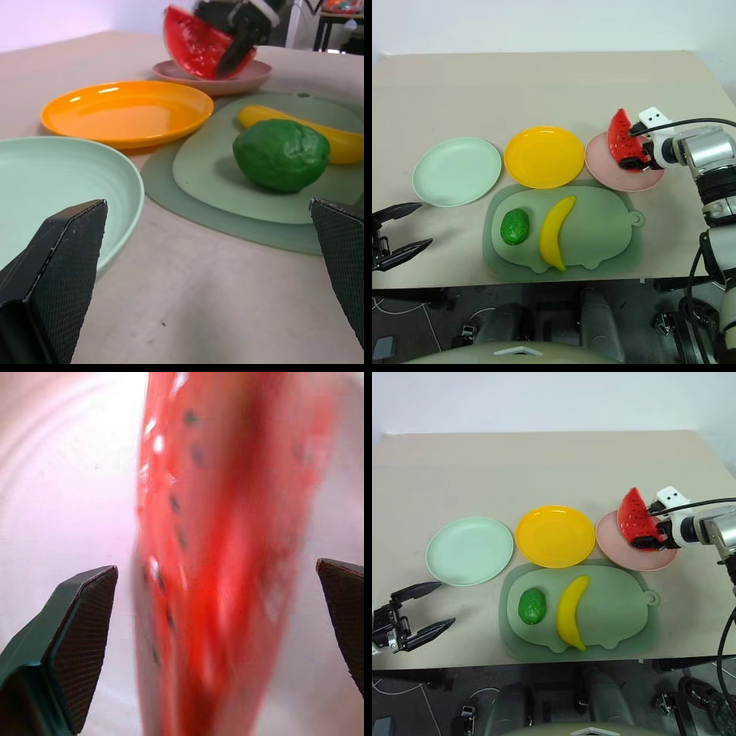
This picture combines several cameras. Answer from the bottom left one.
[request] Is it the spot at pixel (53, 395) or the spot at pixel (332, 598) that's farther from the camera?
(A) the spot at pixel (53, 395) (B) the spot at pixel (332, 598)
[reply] (A)
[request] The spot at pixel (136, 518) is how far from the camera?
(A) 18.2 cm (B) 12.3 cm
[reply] (B)
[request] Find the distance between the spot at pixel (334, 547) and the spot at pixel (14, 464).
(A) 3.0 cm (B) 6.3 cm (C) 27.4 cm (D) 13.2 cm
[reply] (D)
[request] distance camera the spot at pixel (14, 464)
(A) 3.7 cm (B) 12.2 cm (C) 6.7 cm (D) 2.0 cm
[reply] (B)
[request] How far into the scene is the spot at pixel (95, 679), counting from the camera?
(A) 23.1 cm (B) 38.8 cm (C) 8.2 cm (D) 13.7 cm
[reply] (C)
